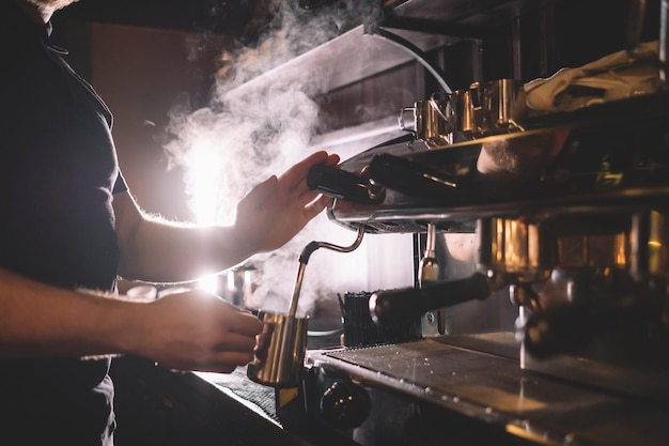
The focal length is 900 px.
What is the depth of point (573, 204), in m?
0.855
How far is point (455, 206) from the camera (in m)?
0.940
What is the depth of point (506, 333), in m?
1.195
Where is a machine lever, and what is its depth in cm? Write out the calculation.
Pixel: (425, 298)
Edges: (370, 311), (488, 285)
Span in pixels = sqrt((488 - 370)^2 + (311 - 285)^2) = 121 px
Actual span: about 11.9 cm
Distance from the camera = focal length * actual span / span in pixels = 900 * 11.9 / 121 = 88.5 cm
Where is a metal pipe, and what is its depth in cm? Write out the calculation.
Pixel: (306, 260)
Edges: (289, 316), (360, 225)
Span in pixels = sqrt((360 - 289)^2 + (316 - 225)^2) = 115 px
Actual span: about 13.7 cm
Distance from the camera = focal length * actual span / span in pixels = 900 * 13.7 / 115 = 107.2 cm
